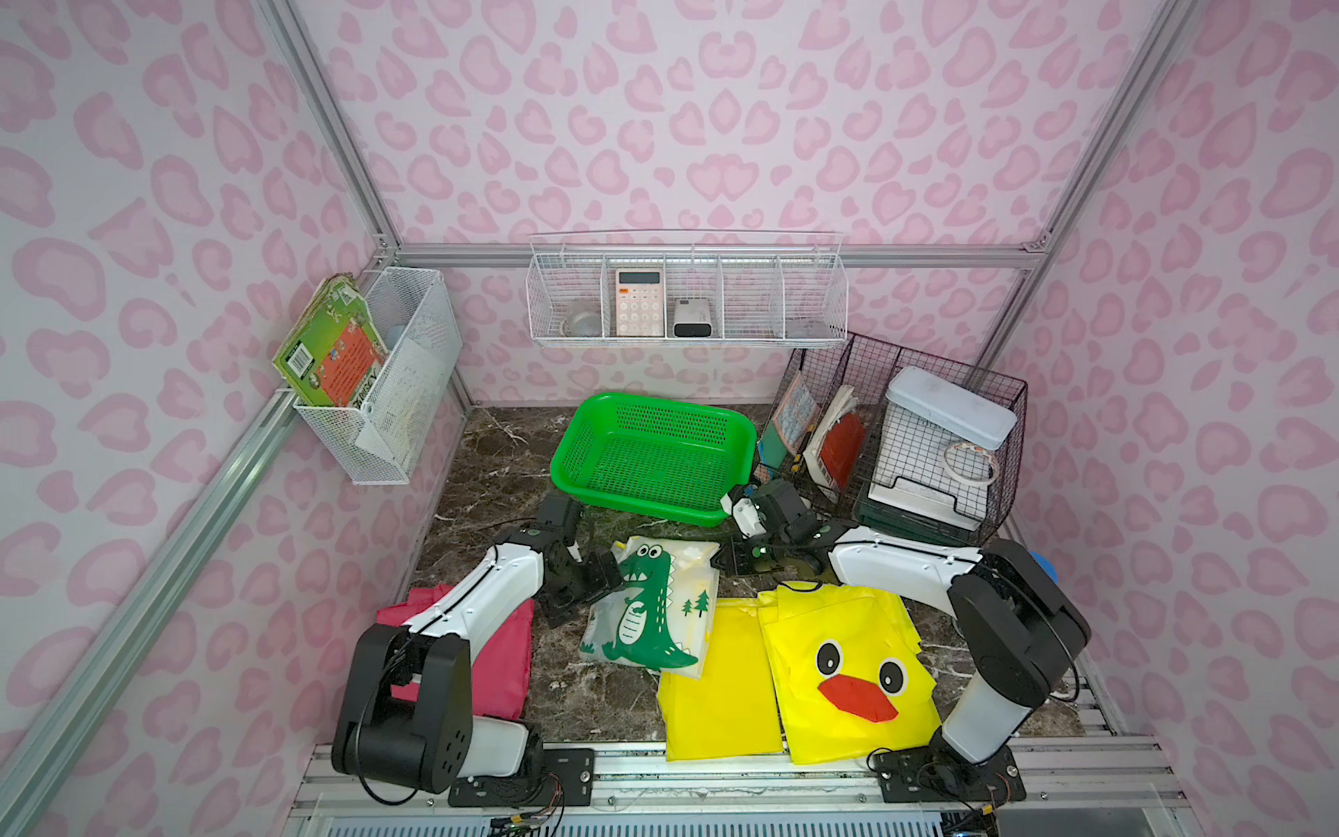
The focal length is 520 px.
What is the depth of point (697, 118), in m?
0.826
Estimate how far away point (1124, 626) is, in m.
0.830
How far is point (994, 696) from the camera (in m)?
0.533
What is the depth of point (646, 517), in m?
1.033
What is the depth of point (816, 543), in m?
0.681
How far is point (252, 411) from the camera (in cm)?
67.5
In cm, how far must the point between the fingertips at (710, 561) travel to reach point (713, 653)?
14.6
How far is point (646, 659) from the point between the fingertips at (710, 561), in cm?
18.8
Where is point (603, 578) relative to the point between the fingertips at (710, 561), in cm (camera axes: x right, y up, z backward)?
-16.7, -0.3, 10.1
